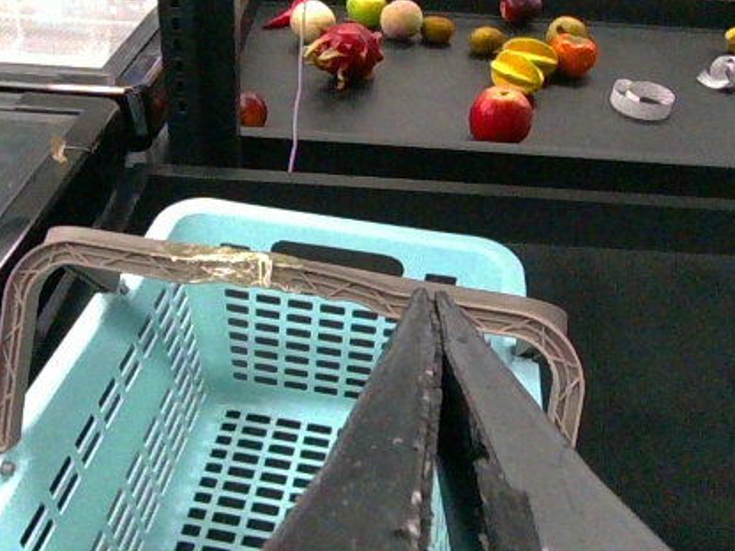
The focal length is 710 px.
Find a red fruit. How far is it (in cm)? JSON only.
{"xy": [500, 117], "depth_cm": 106.0}
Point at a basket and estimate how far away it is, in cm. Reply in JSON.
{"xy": [189, 407], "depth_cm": 60.5}
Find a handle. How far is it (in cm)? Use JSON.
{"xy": [99, 256], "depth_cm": 34.5}
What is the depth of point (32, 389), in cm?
39.8
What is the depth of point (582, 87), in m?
1.29
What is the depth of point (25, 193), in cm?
64.0
